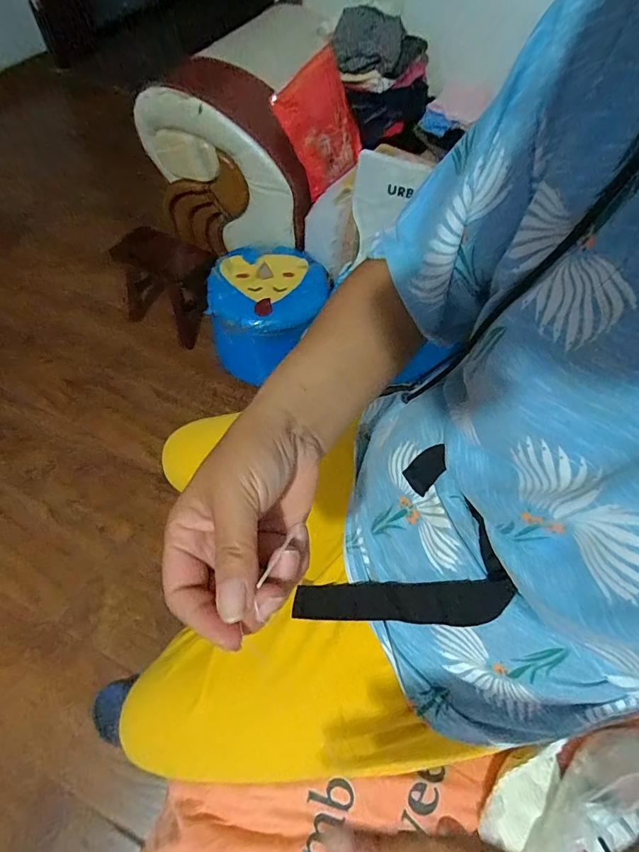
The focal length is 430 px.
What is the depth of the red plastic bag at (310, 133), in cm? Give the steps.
Endpoints: (328, 44), (312, 202)
Actual size ~ 36.3 cm
Apparent size = sqrt((328 - 312)**2 + (202 - 44)**2) = 159 px
Depth = focal length * actual size / apparent size = 430 * 36.3 / 159 = 98.2 cm
